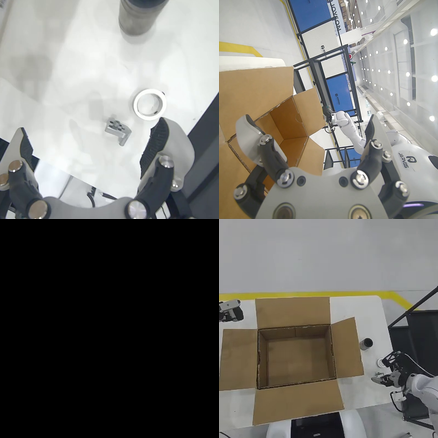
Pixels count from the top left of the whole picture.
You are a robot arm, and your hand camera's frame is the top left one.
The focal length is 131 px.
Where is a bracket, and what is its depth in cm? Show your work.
Position in the image: (118, 132)
Edge pixels: (106, 125), (128, 138)
Apparent size = sqrt((128 - 106)^2 + (138 - 125)^2) = 26 px
Real size: about 4.1 cm
Depth = focal length * real size / apparent size = 131 * 4.1 / 26 = 20.7 cm
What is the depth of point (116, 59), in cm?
20.1
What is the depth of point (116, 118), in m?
0.225
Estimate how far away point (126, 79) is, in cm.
20.6
